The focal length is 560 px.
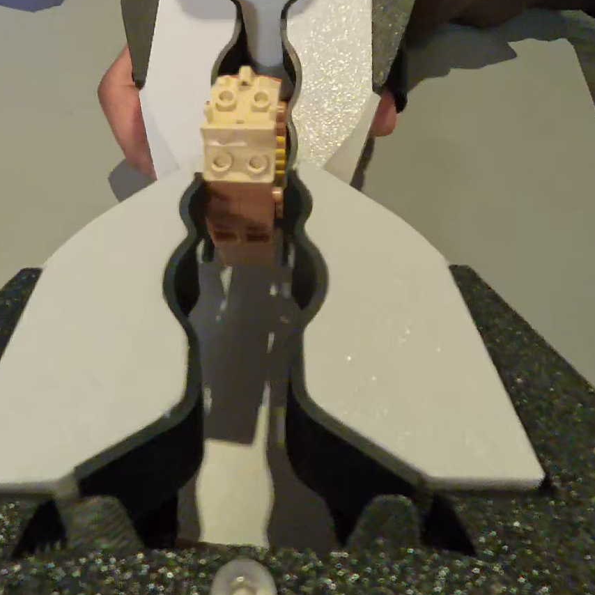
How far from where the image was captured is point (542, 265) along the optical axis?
0.865ft

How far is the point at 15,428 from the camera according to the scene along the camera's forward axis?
0.227ft

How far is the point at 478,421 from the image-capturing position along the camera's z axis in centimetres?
7.5

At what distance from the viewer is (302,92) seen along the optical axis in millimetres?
159

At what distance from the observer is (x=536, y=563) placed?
2.48 inches

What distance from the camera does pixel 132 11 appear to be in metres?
0.16

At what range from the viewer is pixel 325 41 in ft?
0.53

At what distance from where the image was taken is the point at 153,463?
73 millimetres

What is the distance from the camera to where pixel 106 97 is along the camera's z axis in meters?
0.20
